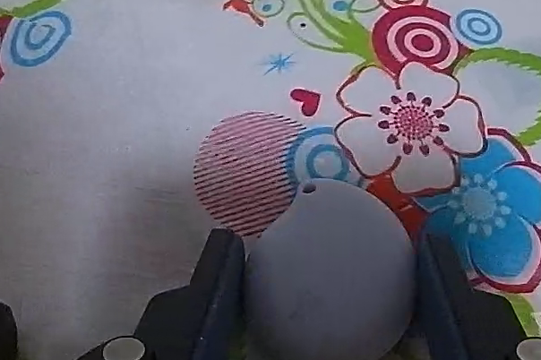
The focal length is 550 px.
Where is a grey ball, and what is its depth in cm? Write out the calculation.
Location: (330, 280)
Edge pixels: (267, 228), (399, 339)
Size in the image = √((399 - 267)² + (339 - 228)²) = 172 px
Physical size ≈ 3.8 cm
Depth = focal length · physical size / size in the image = 550 · 3.8 / 172 = 12.2 cm
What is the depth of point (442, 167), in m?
0.142
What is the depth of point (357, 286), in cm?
11.0
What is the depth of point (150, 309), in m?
0.091
